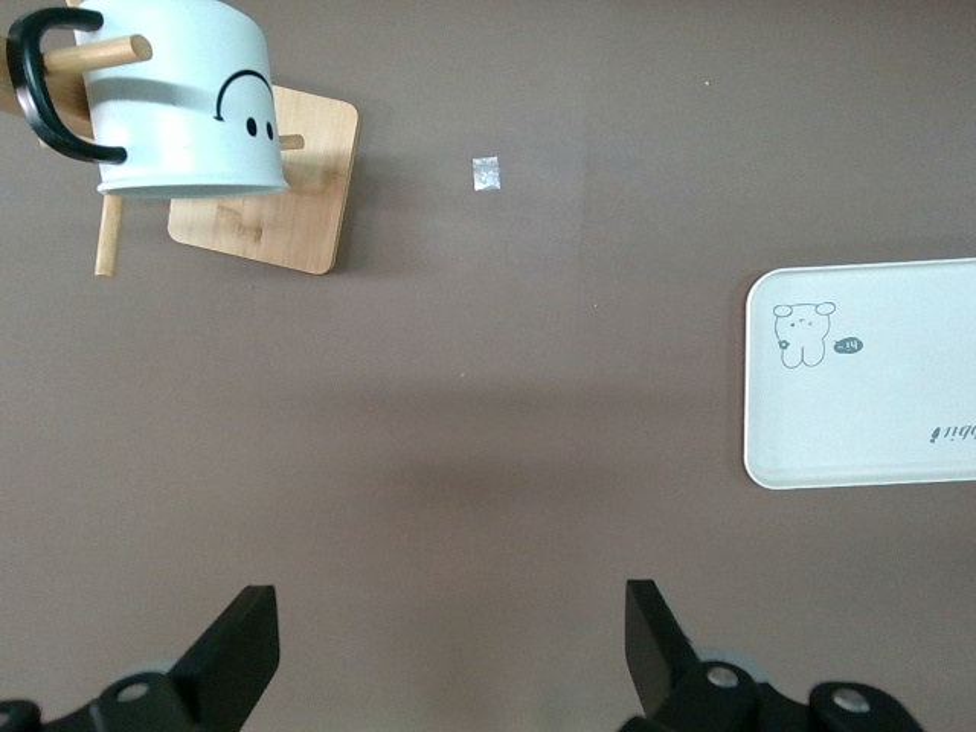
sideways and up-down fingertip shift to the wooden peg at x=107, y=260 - left 20.7 centimetres and up 11.1 centimetres
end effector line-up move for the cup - left 13.7 centimetres and up 17.0 centimetres
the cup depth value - 28.0 centimetres
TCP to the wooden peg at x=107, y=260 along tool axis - 17.5 centimetres
